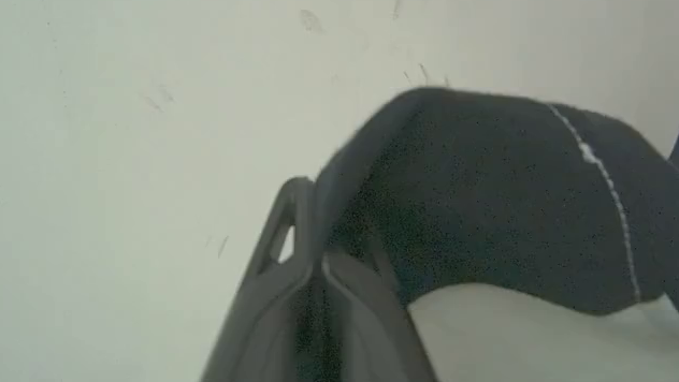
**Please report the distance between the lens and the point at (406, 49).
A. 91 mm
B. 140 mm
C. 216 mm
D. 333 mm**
D. 333 mm

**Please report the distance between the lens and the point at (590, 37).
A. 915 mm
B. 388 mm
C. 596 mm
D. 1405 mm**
B. 388 mm

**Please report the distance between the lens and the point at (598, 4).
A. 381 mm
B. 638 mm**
A. 381 mm

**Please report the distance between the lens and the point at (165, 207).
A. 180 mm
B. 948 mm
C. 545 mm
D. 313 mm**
D. 313 mm

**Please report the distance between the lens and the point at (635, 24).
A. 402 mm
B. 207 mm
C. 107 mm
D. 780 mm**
A. 402 mm

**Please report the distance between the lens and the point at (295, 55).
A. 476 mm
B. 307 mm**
B. 307 mm

